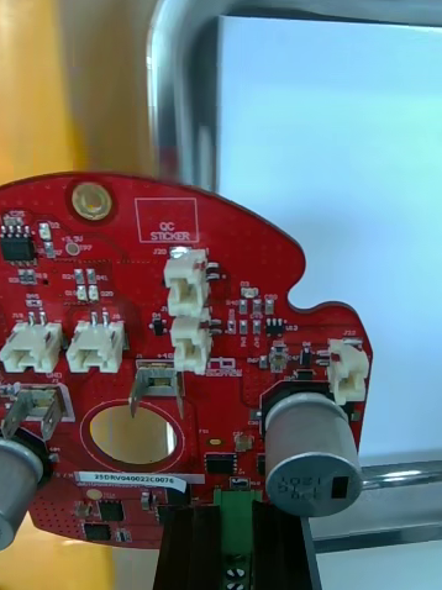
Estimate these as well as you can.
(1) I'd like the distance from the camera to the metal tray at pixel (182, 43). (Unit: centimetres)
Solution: 16.0 centimetres
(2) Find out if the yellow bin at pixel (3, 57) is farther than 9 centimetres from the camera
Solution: Yes
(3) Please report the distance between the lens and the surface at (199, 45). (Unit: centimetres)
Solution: 16.9 centimetres
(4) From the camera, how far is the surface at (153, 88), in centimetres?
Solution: 16.3 centimetres
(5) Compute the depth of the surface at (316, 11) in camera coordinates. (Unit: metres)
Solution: 0.176 metres
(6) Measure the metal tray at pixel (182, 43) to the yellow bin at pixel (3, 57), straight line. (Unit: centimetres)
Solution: 6.9 centimetres
